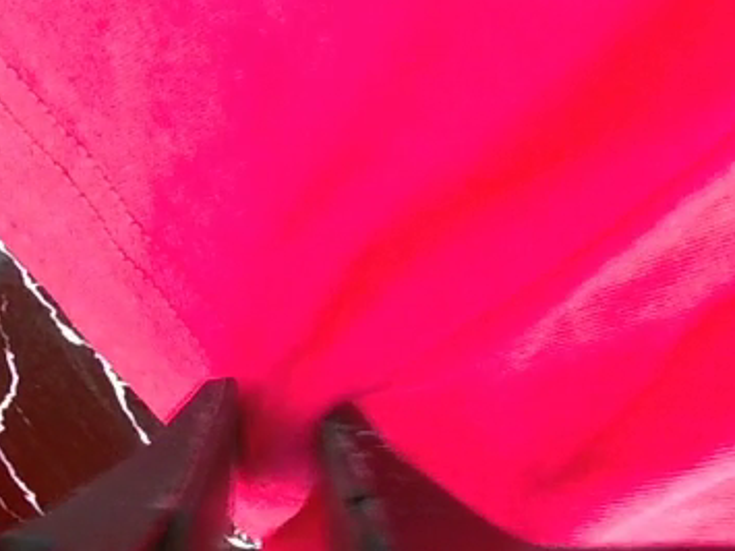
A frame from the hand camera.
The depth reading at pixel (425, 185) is 12 cm.
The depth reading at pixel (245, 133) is 13 cm.
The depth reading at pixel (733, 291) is 12 cm.
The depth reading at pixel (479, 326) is 12 cm.
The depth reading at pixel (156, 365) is 15 cm.
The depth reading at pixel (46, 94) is 13 cm.
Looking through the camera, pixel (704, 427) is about 12 cm away.
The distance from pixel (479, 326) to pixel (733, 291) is 3 cm.
